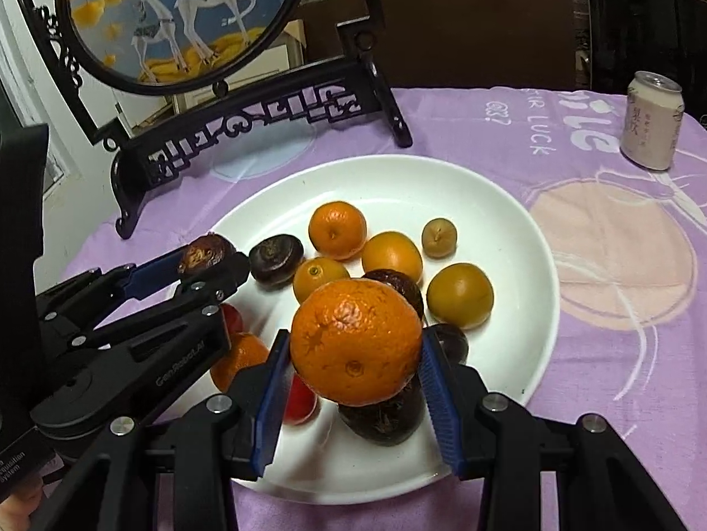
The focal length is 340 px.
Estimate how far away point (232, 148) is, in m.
0.412
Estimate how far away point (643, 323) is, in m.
0.157
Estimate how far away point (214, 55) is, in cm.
31.8
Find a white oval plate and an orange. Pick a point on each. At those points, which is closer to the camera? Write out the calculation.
White oval plate: pixel (321, 464), depth ≈ 14.7 cm
Orange: pixel (356, 339), depth ≈ 10.1 cm
Compare the depths: 10.1 < 14.7
Closer: orange
